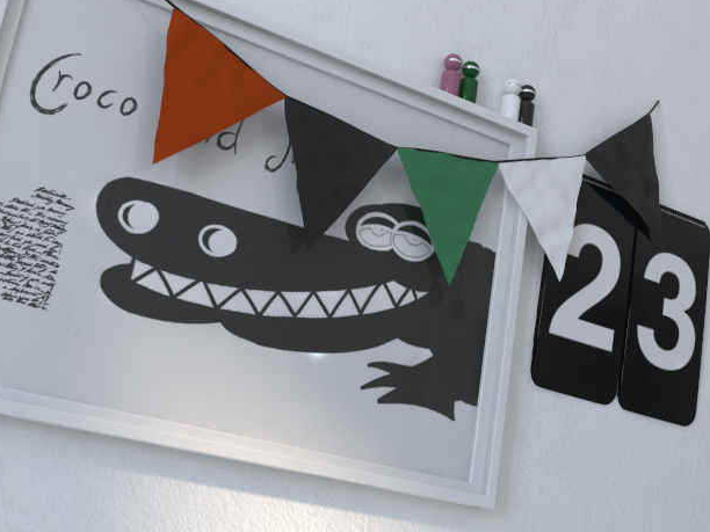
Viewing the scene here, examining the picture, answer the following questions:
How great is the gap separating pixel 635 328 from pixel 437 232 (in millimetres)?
367

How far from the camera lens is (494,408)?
1.28 metres

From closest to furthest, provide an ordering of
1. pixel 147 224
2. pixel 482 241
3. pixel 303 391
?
pixel 147 224 < pixel 303 391 < pixel 482 241

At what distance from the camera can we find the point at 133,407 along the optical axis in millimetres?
1039

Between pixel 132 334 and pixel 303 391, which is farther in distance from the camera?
pixel 303 391

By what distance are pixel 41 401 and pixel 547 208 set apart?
694 mm

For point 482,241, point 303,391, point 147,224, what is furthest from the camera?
point 482,241

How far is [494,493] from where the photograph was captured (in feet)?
4.12

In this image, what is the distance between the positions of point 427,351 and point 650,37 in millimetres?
653

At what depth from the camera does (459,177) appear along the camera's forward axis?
4.19 ft

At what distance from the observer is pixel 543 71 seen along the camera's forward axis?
4.68ft

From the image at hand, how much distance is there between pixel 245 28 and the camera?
3.80 feet

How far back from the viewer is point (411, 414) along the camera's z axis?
1213 mm

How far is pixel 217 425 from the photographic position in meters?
1.08

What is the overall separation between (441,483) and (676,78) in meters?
0.75

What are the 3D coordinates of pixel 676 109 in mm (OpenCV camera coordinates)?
(485, -237, 1559)

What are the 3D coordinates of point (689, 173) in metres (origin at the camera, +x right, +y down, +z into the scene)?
(0.50, -0.14, 1.56)

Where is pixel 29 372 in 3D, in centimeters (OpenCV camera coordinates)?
(-31, 10, 99)

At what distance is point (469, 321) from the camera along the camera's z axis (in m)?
1.27

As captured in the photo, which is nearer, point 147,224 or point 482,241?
point 147,224

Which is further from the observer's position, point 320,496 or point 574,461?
point 574,461

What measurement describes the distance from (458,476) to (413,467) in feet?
0.22

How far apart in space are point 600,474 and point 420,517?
0.29 metres
